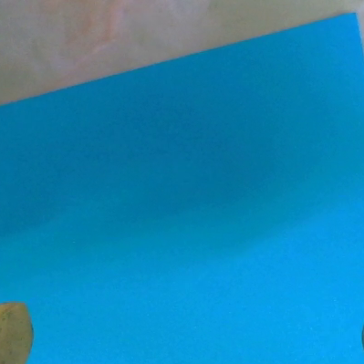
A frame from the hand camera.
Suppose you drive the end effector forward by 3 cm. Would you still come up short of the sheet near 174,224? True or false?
True.
